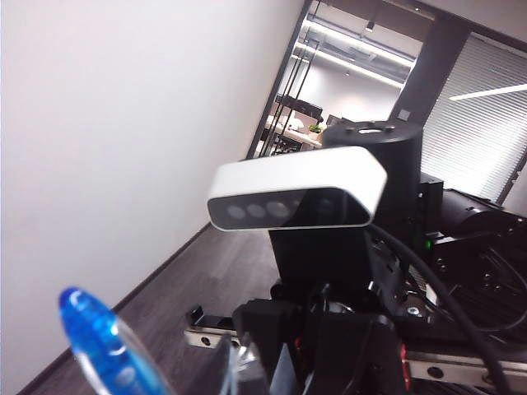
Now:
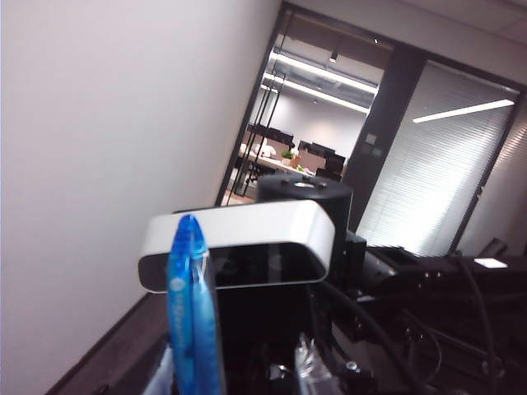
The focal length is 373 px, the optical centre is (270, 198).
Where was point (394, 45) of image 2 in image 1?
[436, 15]
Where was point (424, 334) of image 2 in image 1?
moved
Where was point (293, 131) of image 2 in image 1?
[322, 104]
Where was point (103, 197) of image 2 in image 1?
[128, 162]
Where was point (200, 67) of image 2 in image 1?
[230, 31]
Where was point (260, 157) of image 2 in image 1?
[287, 130]
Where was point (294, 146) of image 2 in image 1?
[322, 120]
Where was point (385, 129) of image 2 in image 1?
[420, 105]
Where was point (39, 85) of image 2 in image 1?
[66, 41]
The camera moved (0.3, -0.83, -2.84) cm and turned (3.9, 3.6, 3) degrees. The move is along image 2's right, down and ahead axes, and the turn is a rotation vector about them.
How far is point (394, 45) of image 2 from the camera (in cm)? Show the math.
Match in image 1: (436, 15)
Lens distortion: small
Corrected for the turn = (436, 15) rotated by (-3.9, -3.6, -3) degrees = (396, 42)
Disparity in y = 42 - 45 = -3 px, too small to triangulate
Depth by eye ~ 283.8 cm
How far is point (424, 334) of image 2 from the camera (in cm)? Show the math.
Match in image 1: it moved, so can't triangulate
Depth by eye ~ 26.0 cm
